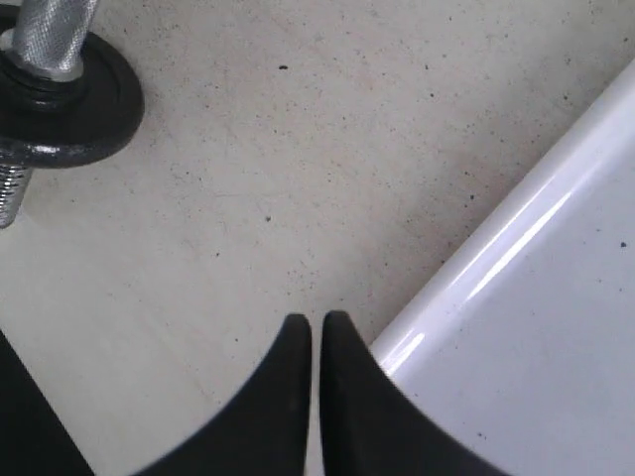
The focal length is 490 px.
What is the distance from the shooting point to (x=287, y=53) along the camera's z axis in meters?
0.215

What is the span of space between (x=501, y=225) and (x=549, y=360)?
0.168ft

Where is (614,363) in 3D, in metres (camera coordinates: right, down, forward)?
(0.102, 0.050, 0.169)

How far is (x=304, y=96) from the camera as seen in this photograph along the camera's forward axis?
0.697 ft

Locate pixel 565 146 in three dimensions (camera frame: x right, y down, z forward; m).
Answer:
(0.085, -0.025, 0.169)

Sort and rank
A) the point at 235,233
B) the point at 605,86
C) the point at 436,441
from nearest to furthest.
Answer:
the point at 436,441, the point at 605,86, the point at 235,233

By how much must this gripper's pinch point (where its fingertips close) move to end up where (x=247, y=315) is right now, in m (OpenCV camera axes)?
(-0.031, 0.013, 0.105)

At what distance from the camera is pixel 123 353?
25.3 cm

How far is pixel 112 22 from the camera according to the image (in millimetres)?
252

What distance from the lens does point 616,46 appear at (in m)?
0.169

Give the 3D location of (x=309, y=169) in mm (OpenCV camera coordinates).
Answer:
(-3, -21, 212)

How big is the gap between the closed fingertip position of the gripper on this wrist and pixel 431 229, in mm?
90

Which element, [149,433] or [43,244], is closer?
[149,433]

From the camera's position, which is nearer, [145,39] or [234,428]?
[234,428]

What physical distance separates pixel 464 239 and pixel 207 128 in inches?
5.00

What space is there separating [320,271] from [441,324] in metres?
0.054

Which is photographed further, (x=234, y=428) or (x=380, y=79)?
(x=380, y=79)

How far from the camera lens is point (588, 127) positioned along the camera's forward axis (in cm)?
16.6

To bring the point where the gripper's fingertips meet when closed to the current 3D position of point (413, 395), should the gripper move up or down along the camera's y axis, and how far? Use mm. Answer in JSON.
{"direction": "down", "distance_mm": 38}

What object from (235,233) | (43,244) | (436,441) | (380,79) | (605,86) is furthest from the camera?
(43,244)

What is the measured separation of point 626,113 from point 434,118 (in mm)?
63

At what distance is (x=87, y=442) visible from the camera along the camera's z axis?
26.4 cm

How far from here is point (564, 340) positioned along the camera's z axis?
0.175 meters

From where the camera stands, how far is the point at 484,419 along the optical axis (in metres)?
0.185

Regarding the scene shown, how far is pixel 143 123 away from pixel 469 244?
0.548 ft

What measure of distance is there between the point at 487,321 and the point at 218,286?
12.0 centimetres

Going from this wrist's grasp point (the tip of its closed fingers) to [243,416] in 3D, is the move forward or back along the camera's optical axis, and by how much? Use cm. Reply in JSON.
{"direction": "back", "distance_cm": 4.7}
